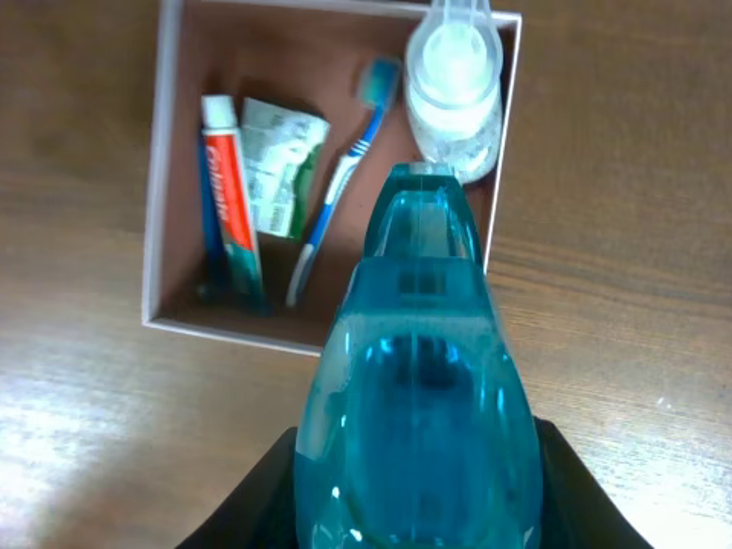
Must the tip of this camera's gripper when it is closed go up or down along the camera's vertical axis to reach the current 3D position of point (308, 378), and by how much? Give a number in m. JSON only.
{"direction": "down", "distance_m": 0.046}

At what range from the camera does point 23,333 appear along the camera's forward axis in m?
0.42

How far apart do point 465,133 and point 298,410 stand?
0.26m

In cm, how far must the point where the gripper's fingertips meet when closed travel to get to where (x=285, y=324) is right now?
25.8

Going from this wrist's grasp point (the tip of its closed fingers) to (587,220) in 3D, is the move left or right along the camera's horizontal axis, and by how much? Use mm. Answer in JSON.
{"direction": "right", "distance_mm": 150}

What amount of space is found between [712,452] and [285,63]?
41.4 cm

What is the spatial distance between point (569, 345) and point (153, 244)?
0.28 meters

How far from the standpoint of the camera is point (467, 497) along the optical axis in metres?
0.06

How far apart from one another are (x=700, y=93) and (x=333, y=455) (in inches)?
14.48

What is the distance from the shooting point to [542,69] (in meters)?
0.33

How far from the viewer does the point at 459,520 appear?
0.06 metres

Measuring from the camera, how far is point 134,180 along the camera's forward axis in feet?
1.27

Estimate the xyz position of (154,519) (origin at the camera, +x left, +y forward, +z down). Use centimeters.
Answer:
(17.6, 42.0, 20.4)

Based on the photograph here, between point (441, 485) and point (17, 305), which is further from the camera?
point (17, 305)

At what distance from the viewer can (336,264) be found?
0.37 metres

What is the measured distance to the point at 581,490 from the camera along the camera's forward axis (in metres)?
0.06

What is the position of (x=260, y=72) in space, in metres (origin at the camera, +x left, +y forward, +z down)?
(0.075, 0.358, -0.145)

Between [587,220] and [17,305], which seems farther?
[17,305]

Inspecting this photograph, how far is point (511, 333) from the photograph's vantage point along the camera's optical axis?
35.5 centimetres

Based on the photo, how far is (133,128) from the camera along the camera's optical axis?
38.4 cm

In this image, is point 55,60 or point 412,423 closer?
point 412,423

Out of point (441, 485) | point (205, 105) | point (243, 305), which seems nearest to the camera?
point (441, 485)

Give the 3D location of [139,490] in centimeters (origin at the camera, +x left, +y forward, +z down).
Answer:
(18.7, 41.9, 17.9)

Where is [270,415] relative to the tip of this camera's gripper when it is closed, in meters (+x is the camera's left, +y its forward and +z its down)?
(0.079, 0.298, 0.076)

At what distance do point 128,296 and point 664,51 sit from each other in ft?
1.41

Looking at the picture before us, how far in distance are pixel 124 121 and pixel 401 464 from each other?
399 mm

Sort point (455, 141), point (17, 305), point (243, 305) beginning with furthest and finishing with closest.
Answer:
point (17, 305), point (243, 305), point (455, 141)
